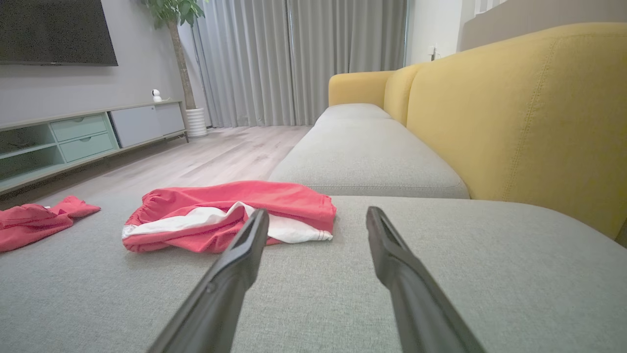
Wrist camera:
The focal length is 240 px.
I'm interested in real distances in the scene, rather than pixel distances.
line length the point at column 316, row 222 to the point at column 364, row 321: 0.14 m.
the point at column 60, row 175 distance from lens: 2.00 m.
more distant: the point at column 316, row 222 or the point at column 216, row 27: The point at column 216, row 27.
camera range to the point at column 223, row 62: 3.59 m.
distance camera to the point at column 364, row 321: 0.21 m.
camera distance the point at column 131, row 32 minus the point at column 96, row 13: 0.47 m.
